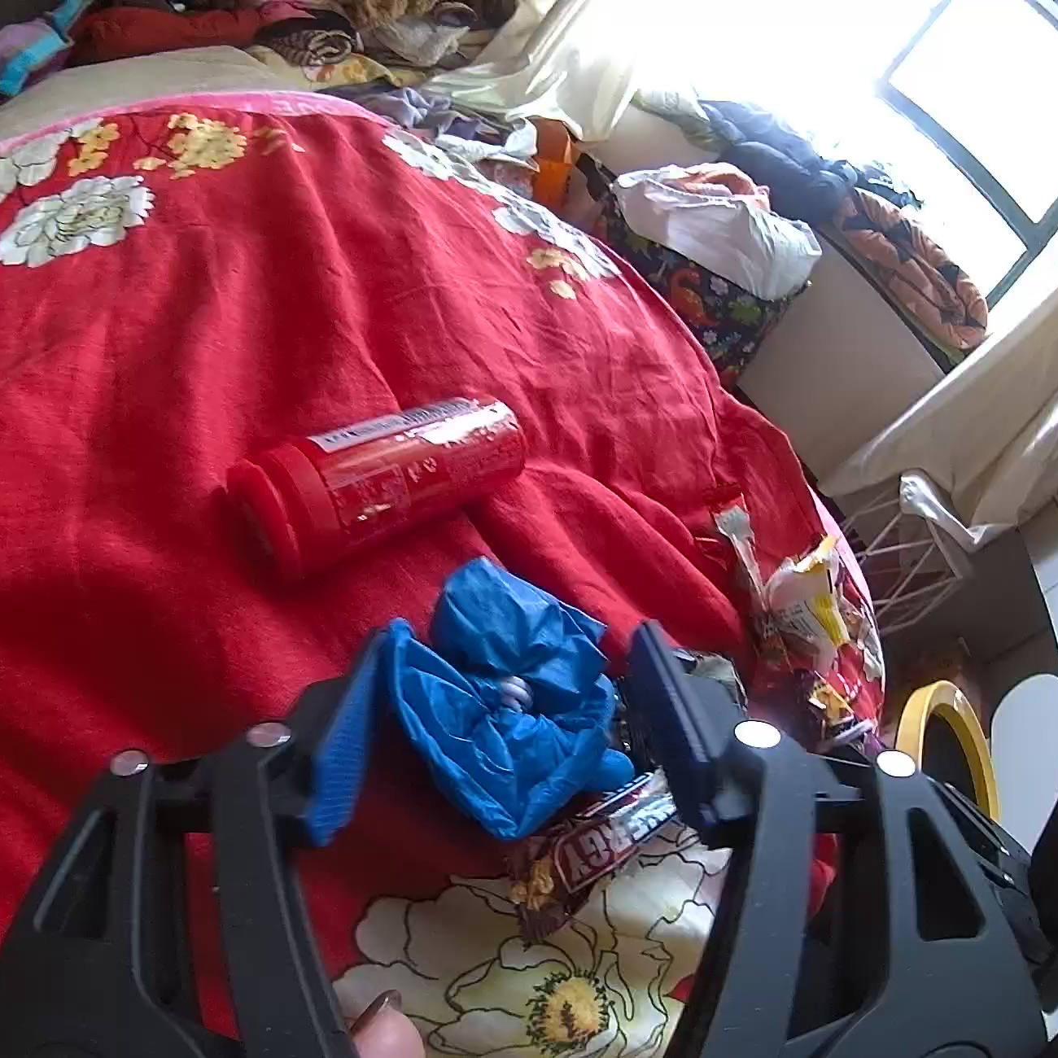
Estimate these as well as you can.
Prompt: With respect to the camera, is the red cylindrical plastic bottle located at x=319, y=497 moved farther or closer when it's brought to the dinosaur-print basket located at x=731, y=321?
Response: farther

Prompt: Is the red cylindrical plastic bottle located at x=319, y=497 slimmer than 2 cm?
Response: no

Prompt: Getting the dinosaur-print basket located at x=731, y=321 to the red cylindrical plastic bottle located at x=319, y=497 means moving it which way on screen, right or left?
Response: left

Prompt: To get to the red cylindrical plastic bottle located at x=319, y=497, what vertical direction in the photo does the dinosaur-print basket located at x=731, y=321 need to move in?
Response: down

